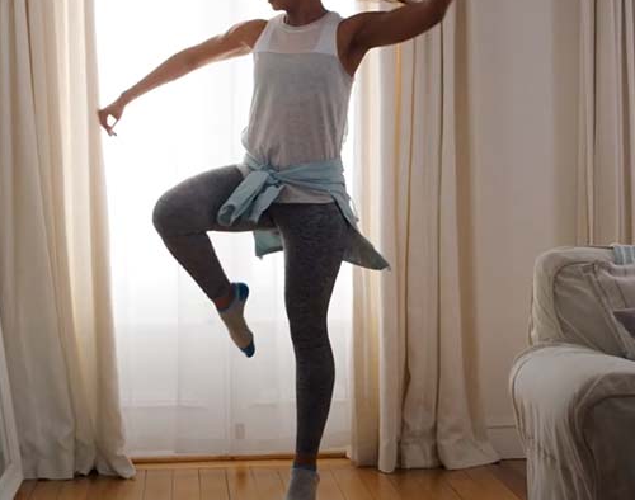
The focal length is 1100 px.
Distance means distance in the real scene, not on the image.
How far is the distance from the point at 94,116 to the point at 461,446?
1.77 metres

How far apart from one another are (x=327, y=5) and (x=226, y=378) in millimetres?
1408

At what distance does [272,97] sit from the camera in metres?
3.09

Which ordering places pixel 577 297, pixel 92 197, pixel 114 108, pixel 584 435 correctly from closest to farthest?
pixel 584 435 < pixel 577 297 < pixel 114 108 < pixel 92 197

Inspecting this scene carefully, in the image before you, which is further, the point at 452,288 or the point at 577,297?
the point at 452,288

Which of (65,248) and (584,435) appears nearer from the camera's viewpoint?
(584,435)

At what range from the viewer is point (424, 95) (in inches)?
156

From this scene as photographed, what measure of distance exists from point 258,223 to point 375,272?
3.17 feet

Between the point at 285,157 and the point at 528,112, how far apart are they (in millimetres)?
1423

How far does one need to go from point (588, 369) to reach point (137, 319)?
2.22 metres

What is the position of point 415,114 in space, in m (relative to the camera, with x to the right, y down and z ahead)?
(0.36, -0.49, 3.96)

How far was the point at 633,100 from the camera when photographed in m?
4.07

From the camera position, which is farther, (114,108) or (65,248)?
(65,248)

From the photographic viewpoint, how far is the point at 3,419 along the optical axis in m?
3.63

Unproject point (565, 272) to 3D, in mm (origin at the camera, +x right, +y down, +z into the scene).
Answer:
(581, 52, 2583)

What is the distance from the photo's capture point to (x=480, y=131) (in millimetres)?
4151

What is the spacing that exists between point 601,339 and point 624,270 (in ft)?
0.59

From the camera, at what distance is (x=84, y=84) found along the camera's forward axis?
3.84m

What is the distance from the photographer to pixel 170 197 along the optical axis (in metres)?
2.94

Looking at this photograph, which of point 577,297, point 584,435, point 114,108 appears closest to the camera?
point 584,435

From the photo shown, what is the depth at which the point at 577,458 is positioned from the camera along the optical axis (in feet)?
6.71

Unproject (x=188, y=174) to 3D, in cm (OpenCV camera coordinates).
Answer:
(-47, -27, 395)

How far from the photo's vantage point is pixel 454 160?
4.02m
